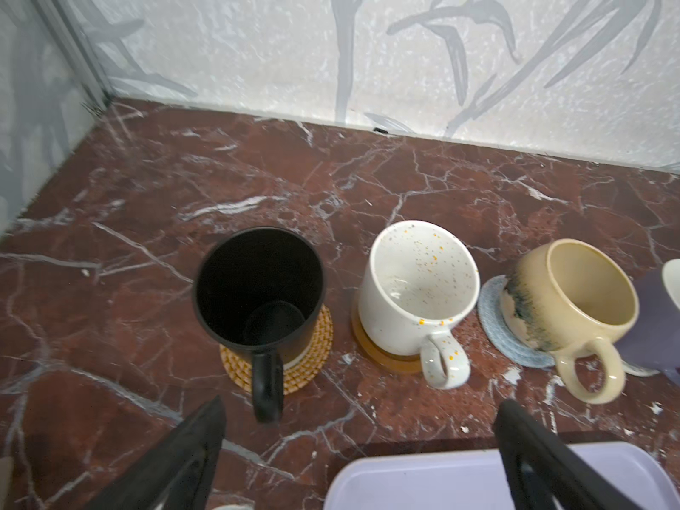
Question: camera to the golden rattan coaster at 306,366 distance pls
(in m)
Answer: 0.27 metres

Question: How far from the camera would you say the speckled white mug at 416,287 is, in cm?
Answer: 31 centimetres

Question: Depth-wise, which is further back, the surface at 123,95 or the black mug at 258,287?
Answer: the surface at 123,95

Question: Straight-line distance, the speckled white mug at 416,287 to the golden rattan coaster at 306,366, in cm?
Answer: 14 centimetres

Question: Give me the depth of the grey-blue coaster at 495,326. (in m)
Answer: 0.31 metres

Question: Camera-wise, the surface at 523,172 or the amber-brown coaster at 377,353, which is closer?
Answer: the amber-brown coaster at 377,353

